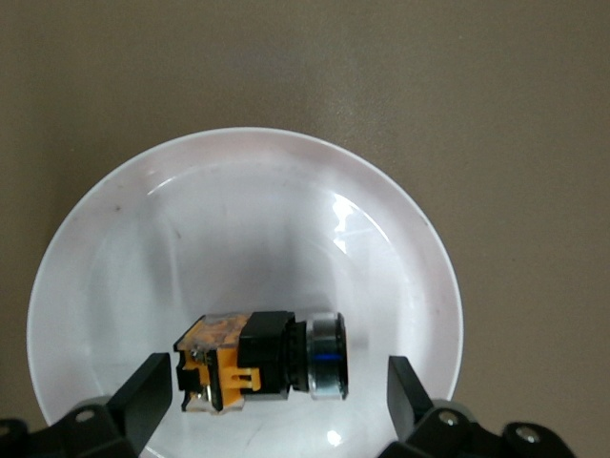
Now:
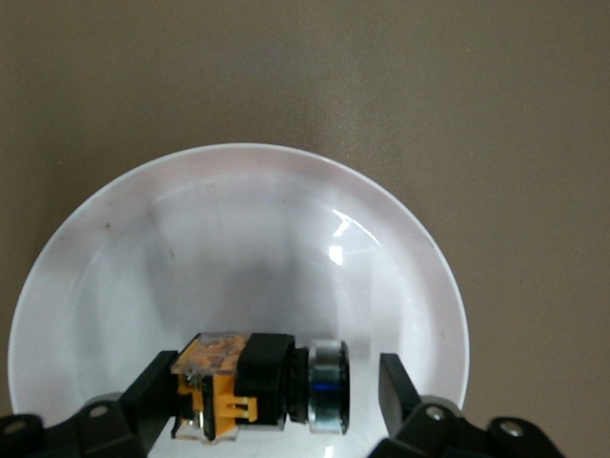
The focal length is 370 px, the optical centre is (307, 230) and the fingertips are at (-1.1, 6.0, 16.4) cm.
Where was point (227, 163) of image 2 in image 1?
[230, 147]
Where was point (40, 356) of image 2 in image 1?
[55, 342]
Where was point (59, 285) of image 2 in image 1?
[72, 267]
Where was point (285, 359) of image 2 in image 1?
[284, 332]
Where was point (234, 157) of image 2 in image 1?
[237, 142]
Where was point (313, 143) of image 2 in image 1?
[311, 129]
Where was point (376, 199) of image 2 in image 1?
[373, 182]
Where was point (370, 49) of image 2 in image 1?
[365, 37]
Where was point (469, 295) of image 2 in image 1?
[463, 274]
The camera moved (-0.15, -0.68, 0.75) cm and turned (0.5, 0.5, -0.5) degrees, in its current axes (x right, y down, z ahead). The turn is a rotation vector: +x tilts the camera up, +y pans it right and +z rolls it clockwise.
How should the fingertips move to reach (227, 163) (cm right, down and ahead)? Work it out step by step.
In image 1: (230, 147)
Lens distortion: small, but there's too little parallax to triangulate reliably
Depth ~ 14.8 cm
Right of the camera = (x - centre x) * depth / focal length = (227 - 307) * 14.8 / 370 = -3.2 cm
Down from the camera = (y - centre y) * depth / focal length = (163 - 230) * 14.8 / 370 = -2.7 cm
From the fingertips = (right, down, depth) - fingertips = (-3.2, -2.7, 14.8) - (-1.1, 6.0, 16.4) = (-2.1, -8.7, -1.6) cm
Would closing now pinch that exact spot? no
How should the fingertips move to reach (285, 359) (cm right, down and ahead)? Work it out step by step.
In image 1: (284, 332)
Lens distortion: small
With the camera's turn undone = (284, 332) rotated by (-0.5, -0.5, 0.5) degrees = (280, 335)
Disparity in y = 335 - 359 = -24 px
Pixels from centre = 335 - 230 = 105 px
Depth = (focal length * move down - pixels from centre * move ahead) / disparity = (370 * (-0.68) - 105 * 0.75) / (-24) = (-251.6 - 78.75) / (-24) = -330.35 / (-24) = 13.8 cm
Right of the camera = (x - centre x) * depth / focal length = (285 - 307) * 13.8 / 370 = -0.8 cm
Down from the camera = (y - centre y) * depth / focal length = (359 - 230) * 13.8 / 370 = 4.8 cm
From the fingertips = (right, down, depth) - fingertips = (-0.8, 4.8, 13.8) - (-1.1, 6.0, 16.4) = (0.3, -1.2, -2.6) cm
Would closing now pinch that exact spot? maybe
